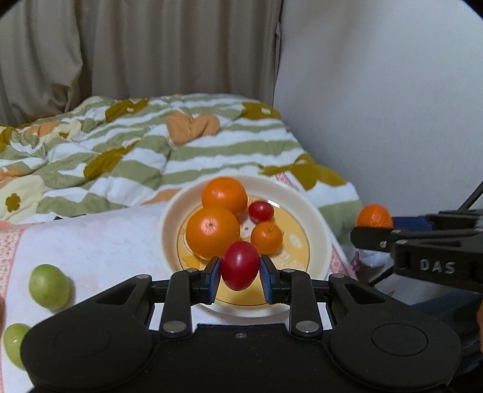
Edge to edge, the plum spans 25 millimeters.
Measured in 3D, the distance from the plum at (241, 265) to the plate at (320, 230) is 162 millimeters.
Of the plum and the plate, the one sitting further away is the plate.
